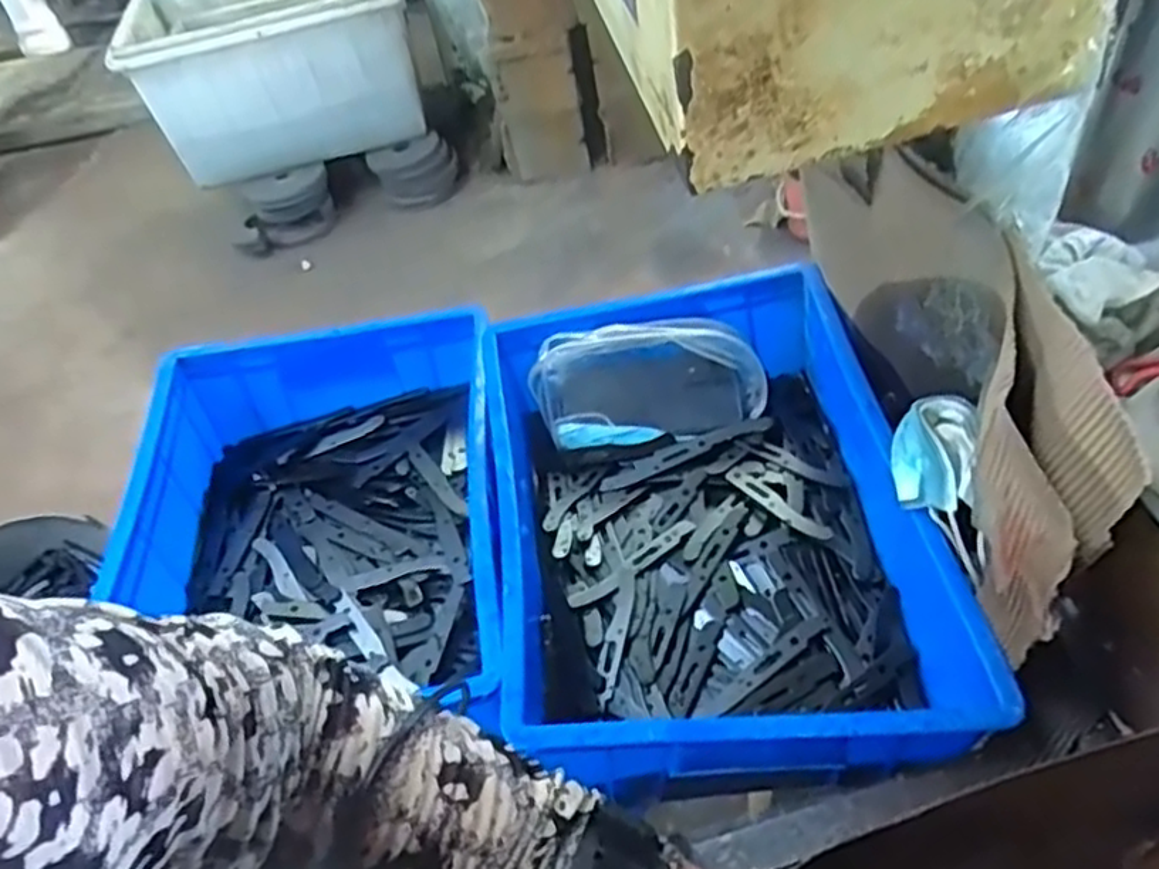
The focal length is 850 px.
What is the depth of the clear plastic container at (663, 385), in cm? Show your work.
Endpoints: (533, 399), (760, 361)
Actual size ≈ 20.7 cm
Size in pixels = √((760 - 533)² + (399 - 361)²) = 230 px
Depth = focal length × actual size / size in pixels = 850 × 20.7 / 230 = 76.5 cm
